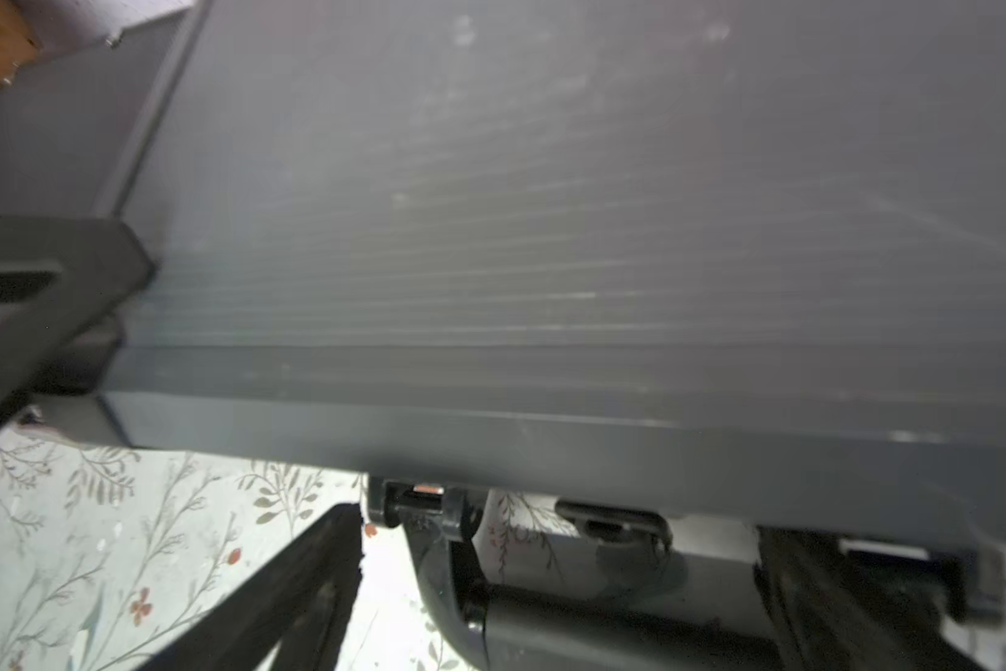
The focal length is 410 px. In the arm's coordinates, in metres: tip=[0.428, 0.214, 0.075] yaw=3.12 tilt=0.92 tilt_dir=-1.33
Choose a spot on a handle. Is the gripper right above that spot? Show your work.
Handle: pixel (613, 611)
Spot straight below the gripper: (563, 530)
Gap right in the image ≈ 0.000 m
Gap up in the image ≈ -0.023 m
Image right, in the arm's axes = (cos(yaw), sin(yaw)) = (cos(3.12), sin(3.12)) = (-1.000, 0.022)
Image up, in the arm's axes = (-sin(yaw), cos(yaw)) = (-0.022, -1.000)
Move = gap right × image right + gap up × image up = 0.000 × (-1.000, 0.022) + (-0.023) × (-0.022, -1.000) = (0.001, 0.023) m
Target = tip + move = (0.428, 0.214) + (0.001, 0.023) = (0.429, 0.237) m
Length of the move = √(0.001² + 0.023²) = 0.023 m
Lined up (within 0.02 m)? 0.023 ≥ 0.02, so no
